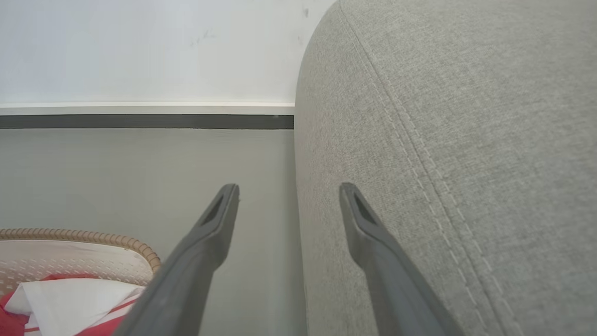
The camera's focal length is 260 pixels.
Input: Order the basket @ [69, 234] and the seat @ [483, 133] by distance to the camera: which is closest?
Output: the seat
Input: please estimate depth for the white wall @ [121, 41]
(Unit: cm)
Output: ~45.4 cm
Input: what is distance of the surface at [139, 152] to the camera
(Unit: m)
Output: ~0.547 m
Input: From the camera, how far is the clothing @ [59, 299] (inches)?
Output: ~10.5 in
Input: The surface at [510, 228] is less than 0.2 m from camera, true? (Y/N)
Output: Y
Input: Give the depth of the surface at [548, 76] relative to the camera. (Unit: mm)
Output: ~120 mm
